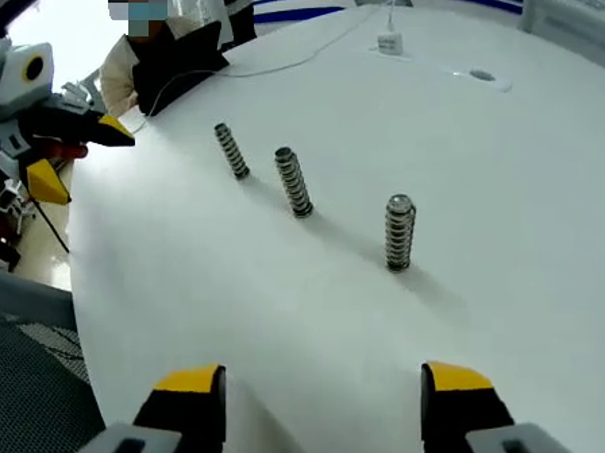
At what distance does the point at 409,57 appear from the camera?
39.5cm

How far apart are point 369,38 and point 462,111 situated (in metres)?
0.364

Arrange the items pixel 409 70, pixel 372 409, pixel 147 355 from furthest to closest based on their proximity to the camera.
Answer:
pixel 409 70, pixel 147 355, pixel 372 409

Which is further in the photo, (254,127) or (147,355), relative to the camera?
(254,127)

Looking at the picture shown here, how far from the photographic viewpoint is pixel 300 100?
353mm

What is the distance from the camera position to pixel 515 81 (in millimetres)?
300

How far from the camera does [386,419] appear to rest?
0.386 ft

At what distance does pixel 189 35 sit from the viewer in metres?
0.456

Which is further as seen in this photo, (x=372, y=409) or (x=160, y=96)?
(x=160, y=96)

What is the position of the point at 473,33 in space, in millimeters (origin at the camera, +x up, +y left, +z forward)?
(487, -408, 487)

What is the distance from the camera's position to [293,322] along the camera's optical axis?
0.167 m

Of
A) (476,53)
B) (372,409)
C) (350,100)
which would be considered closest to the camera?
(372,409)

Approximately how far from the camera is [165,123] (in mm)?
443

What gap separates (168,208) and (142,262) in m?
0.066

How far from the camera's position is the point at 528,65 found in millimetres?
340

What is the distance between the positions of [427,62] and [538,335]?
42.1 cm

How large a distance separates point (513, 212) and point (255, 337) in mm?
206

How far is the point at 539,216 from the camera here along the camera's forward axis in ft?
0.539

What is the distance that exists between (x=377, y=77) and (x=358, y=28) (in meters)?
0.362

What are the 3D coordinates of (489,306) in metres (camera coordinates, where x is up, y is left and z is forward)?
(-0.048, -0.111, 0.139)

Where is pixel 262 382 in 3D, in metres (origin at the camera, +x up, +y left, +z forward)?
(-0.090, 0.025, 0.147)

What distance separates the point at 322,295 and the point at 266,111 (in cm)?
27.3
